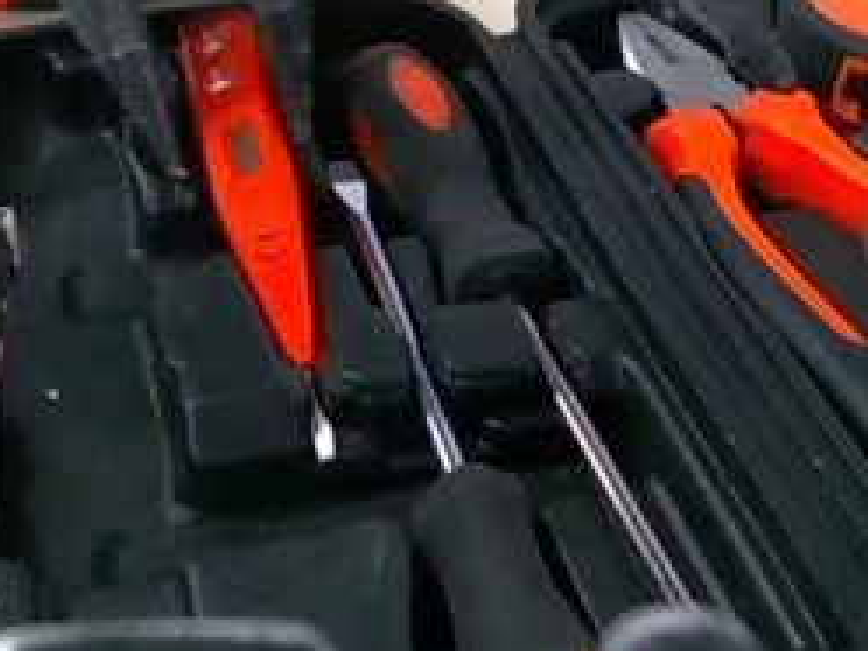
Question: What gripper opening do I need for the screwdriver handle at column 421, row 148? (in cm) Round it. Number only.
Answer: 2

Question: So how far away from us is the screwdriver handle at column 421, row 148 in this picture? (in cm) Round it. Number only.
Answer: 30

